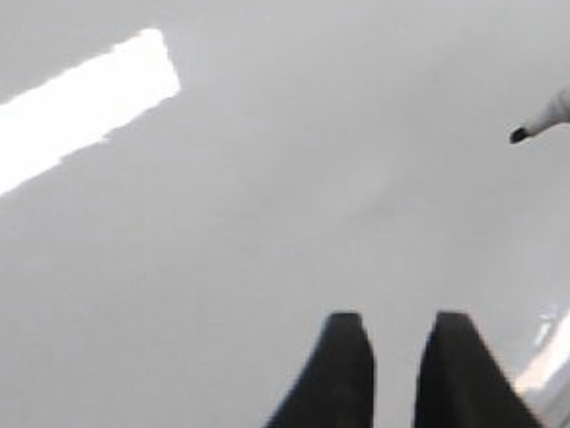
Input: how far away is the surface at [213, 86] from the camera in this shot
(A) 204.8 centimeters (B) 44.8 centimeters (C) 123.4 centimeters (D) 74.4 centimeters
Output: B
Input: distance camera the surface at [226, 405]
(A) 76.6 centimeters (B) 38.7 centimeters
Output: B
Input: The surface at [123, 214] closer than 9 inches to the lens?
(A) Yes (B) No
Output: B
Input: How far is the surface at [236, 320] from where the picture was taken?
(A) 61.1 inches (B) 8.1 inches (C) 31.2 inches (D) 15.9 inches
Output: D
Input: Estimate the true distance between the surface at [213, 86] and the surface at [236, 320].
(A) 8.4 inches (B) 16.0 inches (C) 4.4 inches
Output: C
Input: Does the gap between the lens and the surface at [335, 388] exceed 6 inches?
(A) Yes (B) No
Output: B
